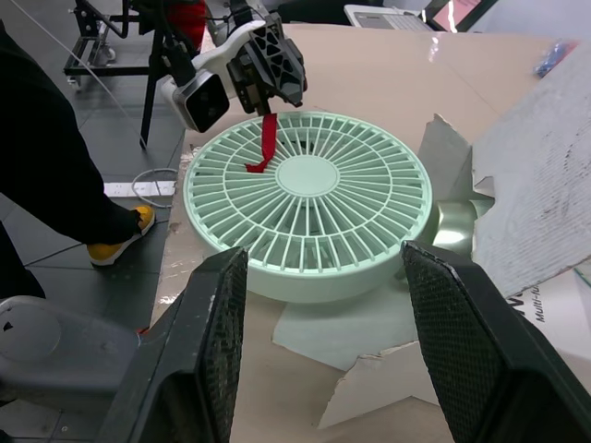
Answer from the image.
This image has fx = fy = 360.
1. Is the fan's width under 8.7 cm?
no
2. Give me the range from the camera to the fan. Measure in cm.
That's 20.7 cm.
